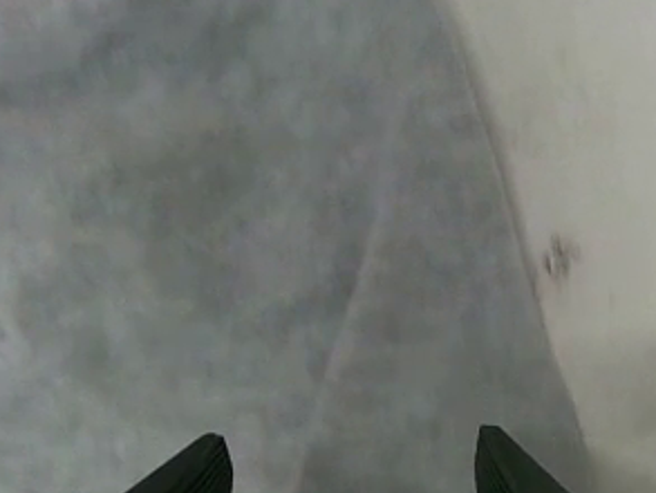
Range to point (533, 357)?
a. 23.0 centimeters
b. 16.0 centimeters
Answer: b
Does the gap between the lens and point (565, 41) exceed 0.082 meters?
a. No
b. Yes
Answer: b
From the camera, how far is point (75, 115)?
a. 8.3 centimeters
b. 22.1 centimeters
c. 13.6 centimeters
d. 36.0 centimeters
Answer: b
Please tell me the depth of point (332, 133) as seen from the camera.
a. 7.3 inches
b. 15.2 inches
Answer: a
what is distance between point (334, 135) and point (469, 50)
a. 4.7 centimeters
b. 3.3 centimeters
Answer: b
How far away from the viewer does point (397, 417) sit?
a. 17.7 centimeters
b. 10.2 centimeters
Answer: a
